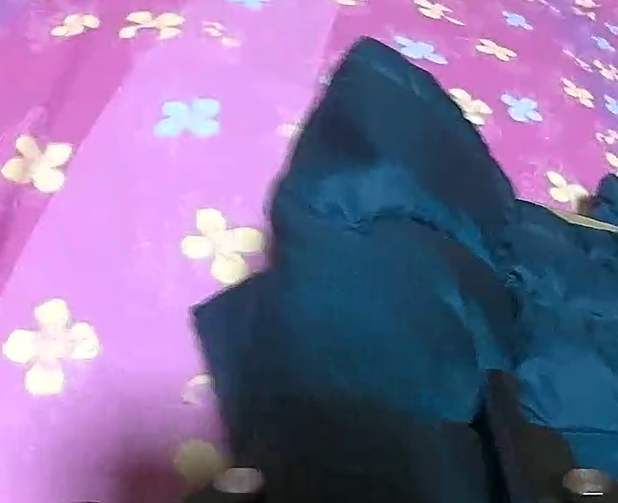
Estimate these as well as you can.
Q1. Does this frame include the pink flowered bedspread? Yes or no?
A1. yes

Q2. Hey, which is nearer the camera, the point at (x=109, y=426) or the point at (x=504, y=11)?
A2. the point at (x=109, y=426)

Q3. From this vantage point, how far off is the point at (x=170, y=188)?
A3. 0.249 meters

